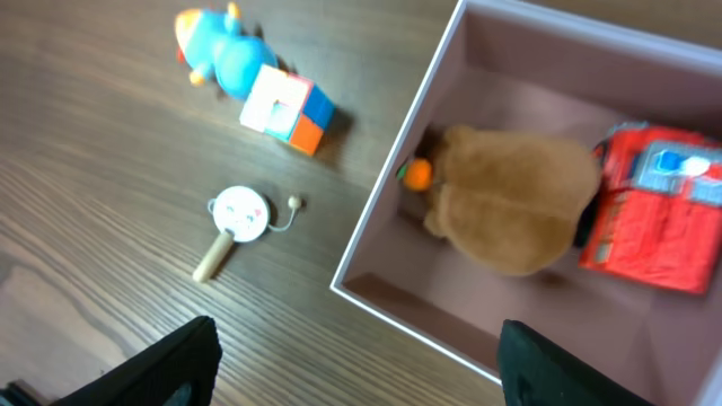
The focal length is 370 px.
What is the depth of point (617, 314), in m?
0.254
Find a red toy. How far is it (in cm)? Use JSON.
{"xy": [652, 244], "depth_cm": 19.4}
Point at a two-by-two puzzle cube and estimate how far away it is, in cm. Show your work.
Position in the image: (287, 112)
Endpoints: (251, 91), (327, 125)
Span in pixels = sqrt((327 - 251)**2 + (125 - 91)**2) = 83 px
Real span ~ 6.7 cm
Depth = focal length * real span / span in pixels = 370 * 6.7 / 83 = 29.9 cm
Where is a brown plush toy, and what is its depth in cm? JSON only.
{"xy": [512, 186], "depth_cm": 20.1}
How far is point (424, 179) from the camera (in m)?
0.252
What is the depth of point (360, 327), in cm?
30.4
